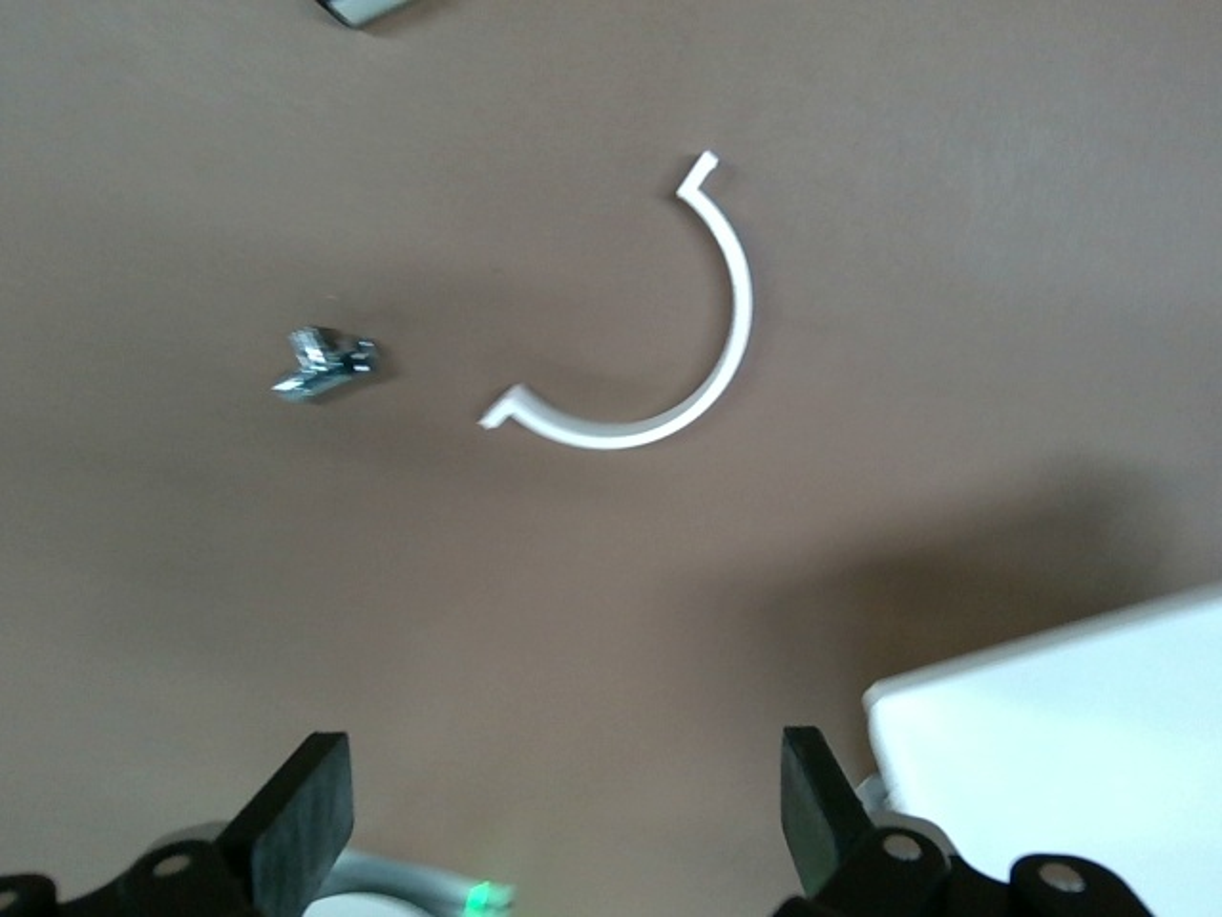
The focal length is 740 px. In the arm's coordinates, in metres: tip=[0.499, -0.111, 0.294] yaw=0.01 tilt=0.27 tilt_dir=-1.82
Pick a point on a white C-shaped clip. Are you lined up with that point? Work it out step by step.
White C-shaped clip: pixel (520, 402)
Where the gripper would land: (633, 400)
Offset right in the picture: about -0.066 m
Offset up in the picture: about 0.003 m
Picture right, in the arm's axes = (cos(yaw), sin(yaw)) = (cos(0.01), sin(0.01)) = (1.000, 0.010)
Picture up, in the arm's axes = (-sin(yaw), cos(yaw)) = (-0.010, 1.000)
Move = offset right * picture right + offset up * picture up = -0.066 * (1.000, 0.010) + 0.003 * (-0.010, 1.000) = (-0.066, 0.002) m
Target = tip + move = (0.499, -0.111) + (-0.066, 0.002) = (0.433, -0.109) m
Length of the move = sqrt((-0.066)^2 + 0.002^2) = 0.066 m
Lined up (within 0.02 m)? 0.066 >= 0.02, so no
